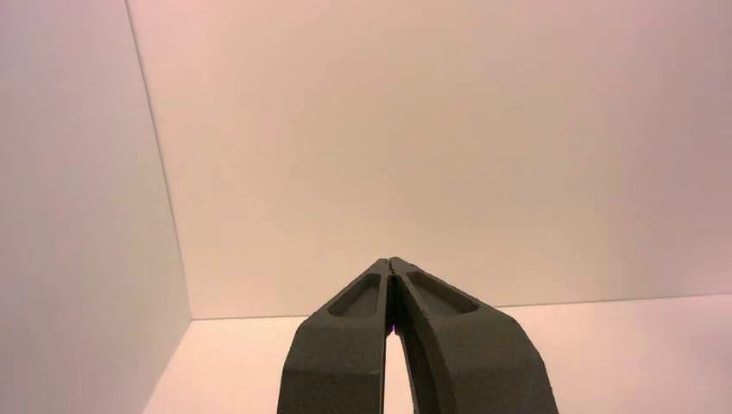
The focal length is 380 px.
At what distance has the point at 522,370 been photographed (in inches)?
2.75

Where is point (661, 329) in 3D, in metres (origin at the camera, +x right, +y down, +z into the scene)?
(0.528, 0.212, 0.660)

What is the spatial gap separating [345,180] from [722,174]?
64.5 cm

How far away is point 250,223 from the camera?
62.0cm

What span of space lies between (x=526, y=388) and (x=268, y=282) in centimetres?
63.5

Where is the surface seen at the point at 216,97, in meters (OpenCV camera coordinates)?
(-0.217, -0.164, 0.542)

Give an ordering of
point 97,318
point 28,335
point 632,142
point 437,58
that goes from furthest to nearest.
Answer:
1. point 632,142
2. point 437,58
3. point 97,318
4. point 28,335

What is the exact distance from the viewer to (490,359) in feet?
0.23

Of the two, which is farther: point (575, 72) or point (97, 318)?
point (575, 72)

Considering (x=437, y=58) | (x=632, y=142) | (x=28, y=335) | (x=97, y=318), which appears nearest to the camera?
(x=28, y=335)

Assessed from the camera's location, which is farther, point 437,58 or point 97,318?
point 437,58

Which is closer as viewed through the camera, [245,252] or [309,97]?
[309,97]

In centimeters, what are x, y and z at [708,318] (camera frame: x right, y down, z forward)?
(63.6, 20.1, 68.8)

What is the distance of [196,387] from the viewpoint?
55.5 cm

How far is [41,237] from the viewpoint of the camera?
0.36 meters

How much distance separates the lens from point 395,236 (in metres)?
0.64

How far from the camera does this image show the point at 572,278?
69.9 centimetres

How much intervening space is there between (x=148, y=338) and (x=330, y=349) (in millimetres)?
583

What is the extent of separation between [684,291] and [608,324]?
202mm

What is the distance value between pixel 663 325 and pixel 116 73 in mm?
962

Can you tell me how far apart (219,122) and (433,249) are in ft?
1.33

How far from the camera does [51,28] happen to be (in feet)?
1.25

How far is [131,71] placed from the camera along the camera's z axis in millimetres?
511
